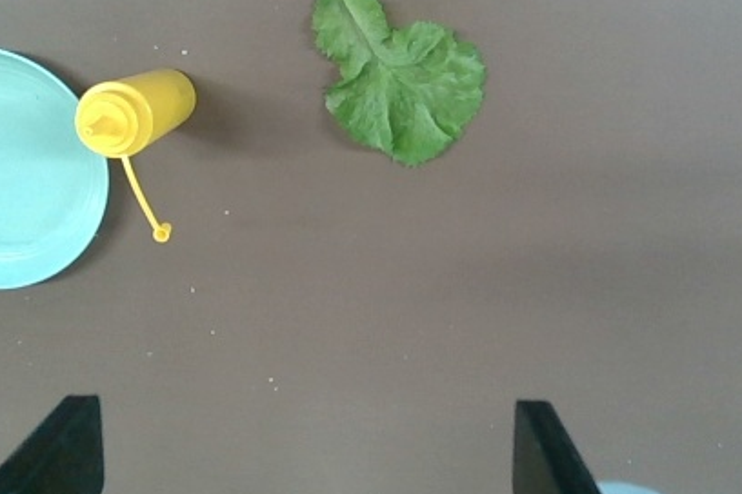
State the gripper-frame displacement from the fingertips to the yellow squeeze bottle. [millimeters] 129 mm to the left / 58 mm up / 267 mm forward
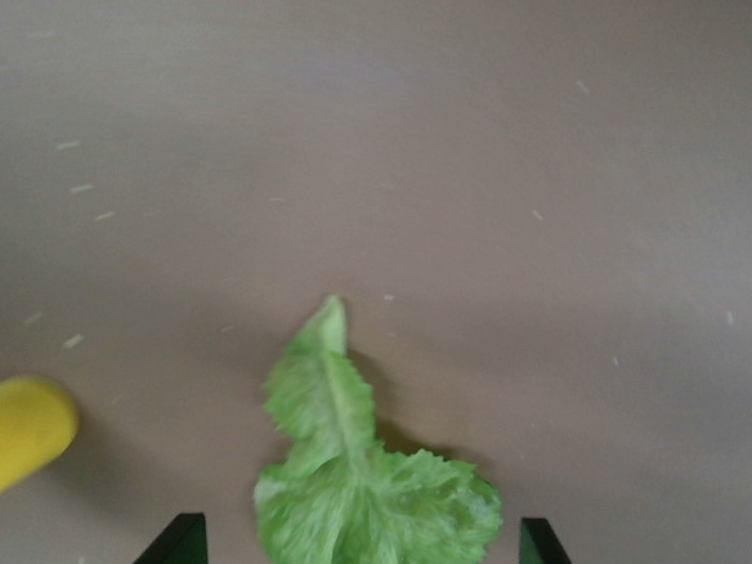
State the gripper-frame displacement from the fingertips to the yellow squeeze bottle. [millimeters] 165 mm to the left / 9 mm up / 82 mm forward
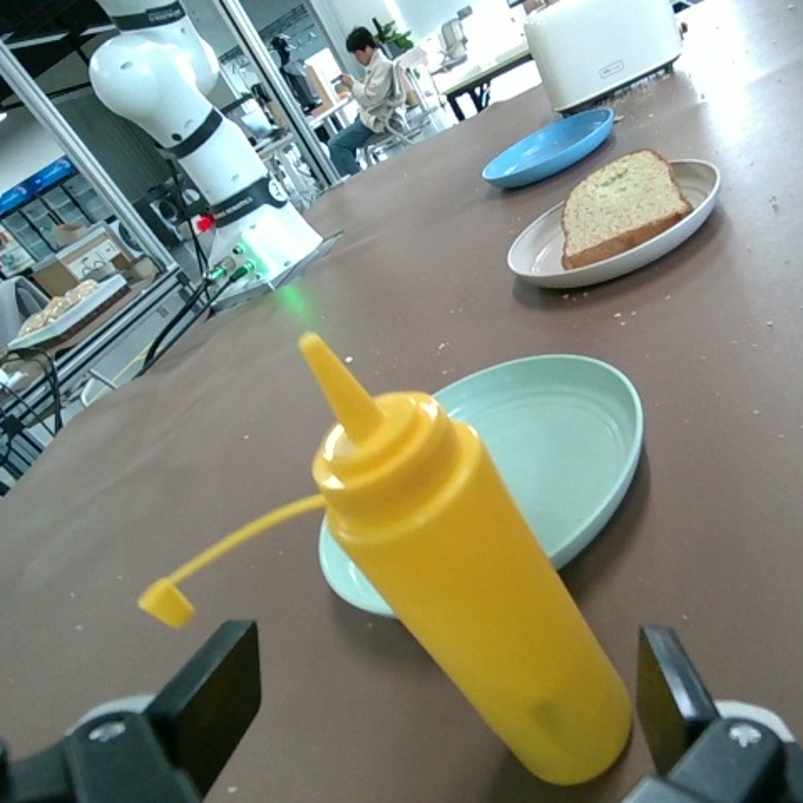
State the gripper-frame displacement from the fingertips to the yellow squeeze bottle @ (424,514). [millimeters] 7 mm to the left / 33 mm up / 2 mm back
